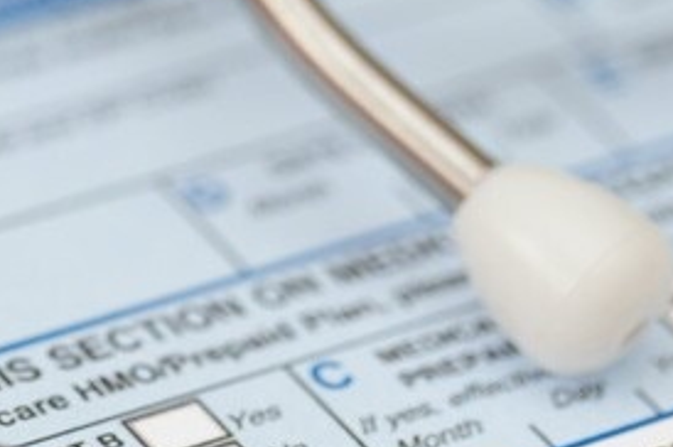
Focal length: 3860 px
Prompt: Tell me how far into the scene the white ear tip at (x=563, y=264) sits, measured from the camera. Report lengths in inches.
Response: 9.1 in

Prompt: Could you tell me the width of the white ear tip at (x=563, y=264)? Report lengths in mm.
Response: 10 mm

